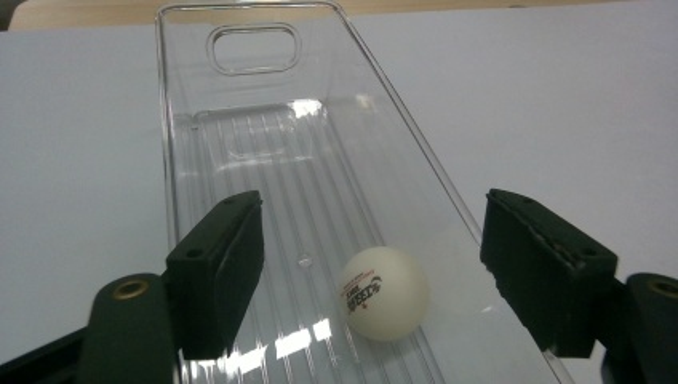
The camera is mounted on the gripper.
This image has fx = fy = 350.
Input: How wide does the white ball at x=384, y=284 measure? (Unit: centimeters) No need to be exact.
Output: 4 cm
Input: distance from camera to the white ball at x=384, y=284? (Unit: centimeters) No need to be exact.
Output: 14 cm
